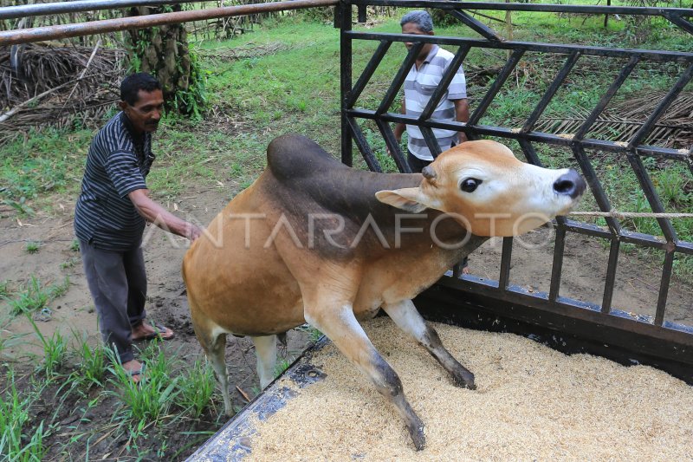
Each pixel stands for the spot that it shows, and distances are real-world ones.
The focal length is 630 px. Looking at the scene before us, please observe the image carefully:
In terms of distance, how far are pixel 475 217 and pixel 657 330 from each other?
38.4 inches

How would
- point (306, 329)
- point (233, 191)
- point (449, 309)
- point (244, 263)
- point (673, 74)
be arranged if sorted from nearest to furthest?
point (244, 263), point (449, 309), point (306, 329), point (233, 191), point (673, 74)

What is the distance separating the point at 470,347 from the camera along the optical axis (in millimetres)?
2814

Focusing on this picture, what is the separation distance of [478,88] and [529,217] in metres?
6.03

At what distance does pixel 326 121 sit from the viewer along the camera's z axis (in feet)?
24.5

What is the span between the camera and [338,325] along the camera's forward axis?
2.29 meters

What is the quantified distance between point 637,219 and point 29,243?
16.0 ft

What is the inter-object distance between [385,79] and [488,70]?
140cm

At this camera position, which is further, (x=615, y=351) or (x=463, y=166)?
(x=615, y=351)

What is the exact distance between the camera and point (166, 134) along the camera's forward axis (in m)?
7.57

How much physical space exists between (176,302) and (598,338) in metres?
3.00

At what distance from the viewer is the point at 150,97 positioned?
3.04 metres

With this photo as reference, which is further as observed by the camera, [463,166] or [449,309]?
[449,309]

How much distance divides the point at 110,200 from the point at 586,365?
2.51 m

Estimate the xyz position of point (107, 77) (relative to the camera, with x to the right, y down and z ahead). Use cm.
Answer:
(-307, -197, 811)

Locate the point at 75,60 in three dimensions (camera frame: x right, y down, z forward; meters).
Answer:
(-3.46, -2.18, 8.06)

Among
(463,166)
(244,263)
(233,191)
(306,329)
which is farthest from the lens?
(233,191)

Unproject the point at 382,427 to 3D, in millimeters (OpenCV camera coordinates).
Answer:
(131, 719, 2303)

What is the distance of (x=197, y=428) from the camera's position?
3320 mm

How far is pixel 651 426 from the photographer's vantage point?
7.61 ft

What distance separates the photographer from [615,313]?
2.58 metres

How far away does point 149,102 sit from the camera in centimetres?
304
